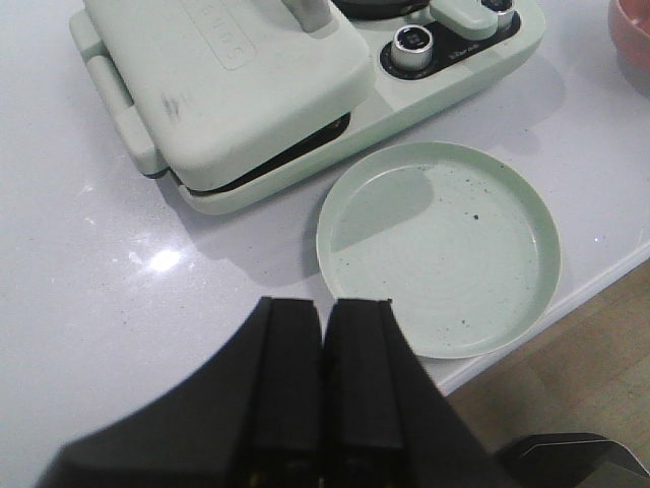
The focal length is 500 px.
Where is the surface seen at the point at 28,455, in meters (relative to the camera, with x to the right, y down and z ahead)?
(-0.203, 0.160, 0.342)

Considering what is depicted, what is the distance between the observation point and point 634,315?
1157 mm

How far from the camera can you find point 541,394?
1.083 m

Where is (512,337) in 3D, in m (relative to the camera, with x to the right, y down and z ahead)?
(0.130, 0.081, 0.350)

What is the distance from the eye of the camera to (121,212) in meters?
0.432

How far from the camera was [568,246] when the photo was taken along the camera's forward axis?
1.310 ft

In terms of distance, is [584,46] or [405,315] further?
[584,46]

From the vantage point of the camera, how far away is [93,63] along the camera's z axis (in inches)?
16.16

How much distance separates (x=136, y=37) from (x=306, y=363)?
1.199 ft

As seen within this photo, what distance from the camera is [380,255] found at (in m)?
0.396

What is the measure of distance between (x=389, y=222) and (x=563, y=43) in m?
0.274

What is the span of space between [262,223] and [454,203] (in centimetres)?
16.2

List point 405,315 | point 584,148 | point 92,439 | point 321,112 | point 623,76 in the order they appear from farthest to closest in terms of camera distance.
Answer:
point 623,76 > point 584,148 > point 405,315 > point 321,112 > point 92,439

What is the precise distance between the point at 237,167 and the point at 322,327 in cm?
13.6

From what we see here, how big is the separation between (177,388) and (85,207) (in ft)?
1.326

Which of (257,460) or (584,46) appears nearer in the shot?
(257,460)

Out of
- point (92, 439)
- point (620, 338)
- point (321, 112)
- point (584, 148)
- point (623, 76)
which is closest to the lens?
point (92, 439)

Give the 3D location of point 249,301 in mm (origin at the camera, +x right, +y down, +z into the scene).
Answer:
(-60, 62, 389)

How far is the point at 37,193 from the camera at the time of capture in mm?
444

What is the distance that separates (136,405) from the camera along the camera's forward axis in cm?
35.5

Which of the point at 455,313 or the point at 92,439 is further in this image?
the point at 455,313

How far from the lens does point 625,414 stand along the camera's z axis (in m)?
1.056

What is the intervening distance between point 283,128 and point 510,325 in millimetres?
215
